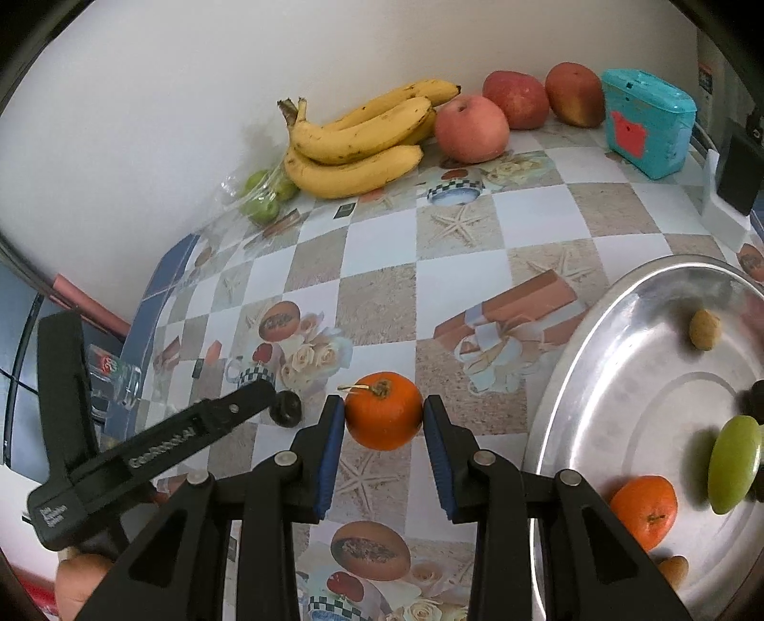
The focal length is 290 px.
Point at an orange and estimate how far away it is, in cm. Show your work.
Location: (383, 411)
Endpoints: (376, 372), (392, 450)
Apparent size = √((392 - 376)² + (450 - 372)²) = 80 px
Actual size ≈ 3.4 cm
Distance from the camera = focal length × actual size / apparent size = 290 × 3.4 / 80 = 12.3 cm
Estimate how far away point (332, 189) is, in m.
0.284
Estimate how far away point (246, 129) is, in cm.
34.2
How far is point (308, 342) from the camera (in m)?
0.228
